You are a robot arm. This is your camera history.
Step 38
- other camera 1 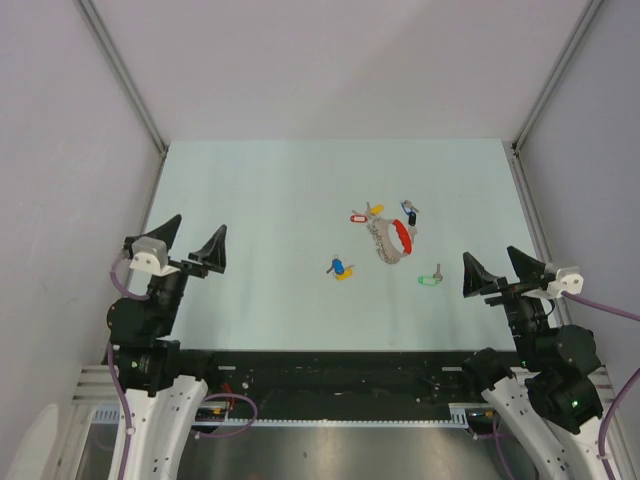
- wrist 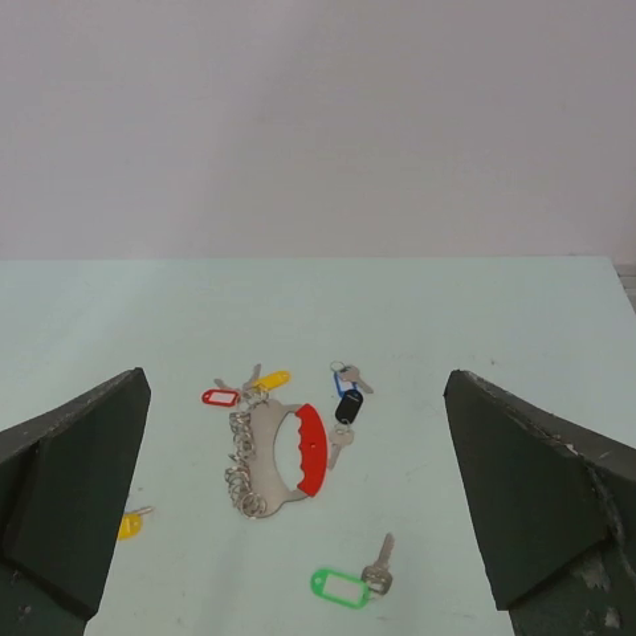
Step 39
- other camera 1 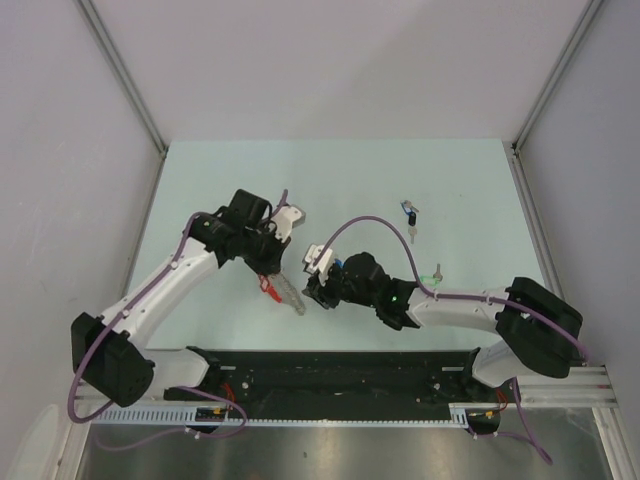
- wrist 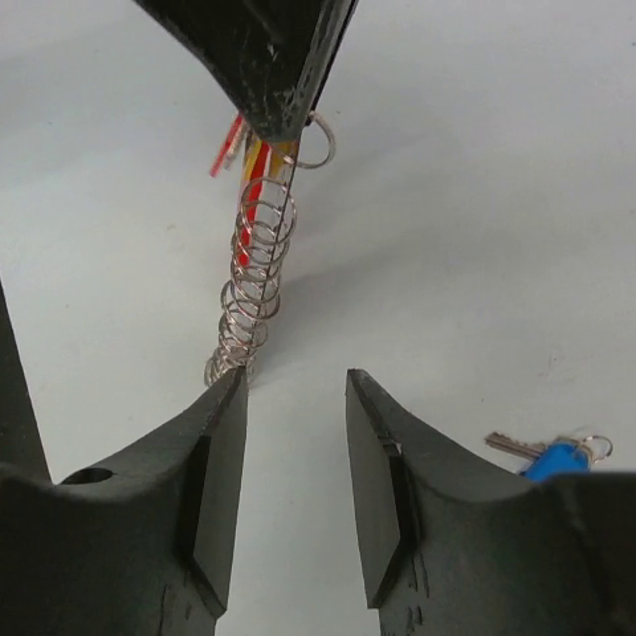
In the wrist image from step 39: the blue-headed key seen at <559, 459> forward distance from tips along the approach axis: 2cm
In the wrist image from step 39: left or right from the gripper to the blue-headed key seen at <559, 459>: right
